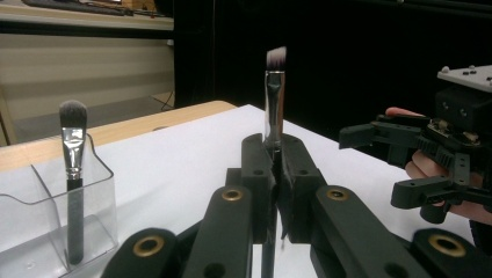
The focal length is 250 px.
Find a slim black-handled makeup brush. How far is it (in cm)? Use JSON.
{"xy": [72, 108], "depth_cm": 21.8}
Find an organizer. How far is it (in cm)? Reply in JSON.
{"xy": [36, 222], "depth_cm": 17.5}
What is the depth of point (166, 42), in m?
1.691
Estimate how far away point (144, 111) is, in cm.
204.3
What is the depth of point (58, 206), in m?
0.181
